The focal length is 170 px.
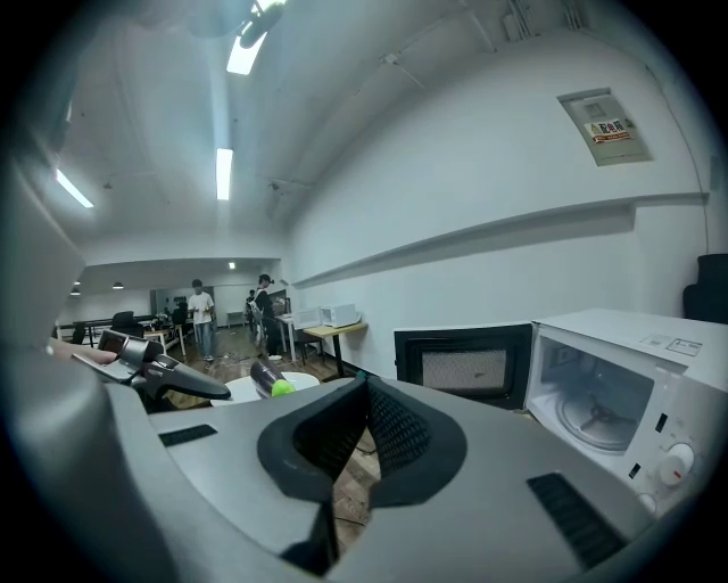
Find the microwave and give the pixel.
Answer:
[620, 388]

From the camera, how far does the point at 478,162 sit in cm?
86.9

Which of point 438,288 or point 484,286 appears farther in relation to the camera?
point 438,288

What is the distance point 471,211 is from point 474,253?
0.30 meters

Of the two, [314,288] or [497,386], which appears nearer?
[497,386]

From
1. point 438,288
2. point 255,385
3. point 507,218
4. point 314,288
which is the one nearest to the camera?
point 255,385

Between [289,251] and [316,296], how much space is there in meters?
1.59

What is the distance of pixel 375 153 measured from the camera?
5.139 ft

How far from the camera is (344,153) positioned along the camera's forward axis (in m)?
2.00

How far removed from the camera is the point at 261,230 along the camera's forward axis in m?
3.71

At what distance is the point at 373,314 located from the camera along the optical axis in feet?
6.60

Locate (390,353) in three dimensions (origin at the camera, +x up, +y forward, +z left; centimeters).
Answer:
(-67.8, 184.2, -26.9)

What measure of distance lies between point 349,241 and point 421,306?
116.2 cm

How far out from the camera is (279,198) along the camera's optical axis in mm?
2980

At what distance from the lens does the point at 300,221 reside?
3.24 meters

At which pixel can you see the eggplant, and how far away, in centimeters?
[267,379], 20.8 centimeters

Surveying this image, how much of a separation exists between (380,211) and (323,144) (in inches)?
57.49

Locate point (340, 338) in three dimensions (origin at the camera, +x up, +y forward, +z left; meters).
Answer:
(-0.726, 2.636, 0.408)

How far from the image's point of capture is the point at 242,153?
1.73m
